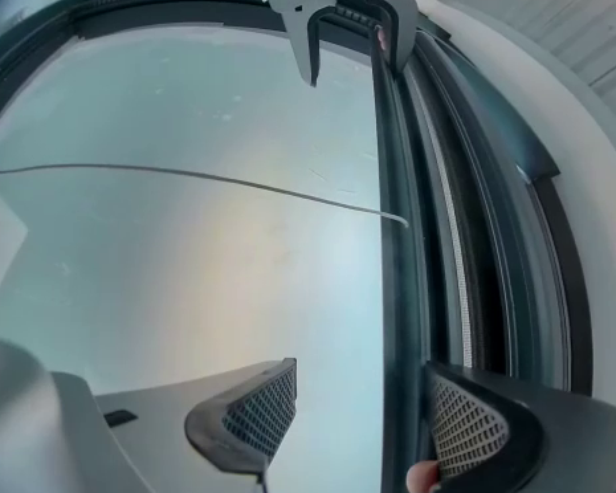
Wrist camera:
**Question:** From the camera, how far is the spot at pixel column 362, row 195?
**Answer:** 0.199 m

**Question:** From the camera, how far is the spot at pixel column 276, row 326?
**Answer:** 0.141 m

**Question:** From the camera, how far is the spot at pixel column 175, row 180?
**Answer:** 0.164 m

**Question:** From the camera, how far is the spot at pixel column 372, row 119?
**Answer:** 0.253 m

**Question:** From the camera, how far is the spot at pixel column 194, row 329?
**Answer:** 0.129 m

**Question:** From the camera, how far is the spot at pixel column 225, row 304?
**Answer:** 0.140 m

